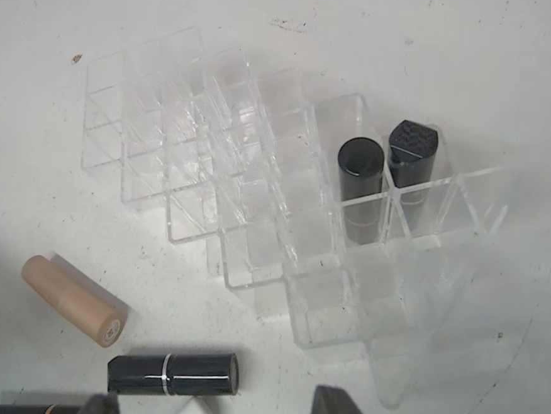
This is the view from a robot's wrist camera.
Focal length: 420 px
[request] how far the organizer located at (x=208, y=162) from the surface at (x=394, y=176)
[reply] 13.0 cm.
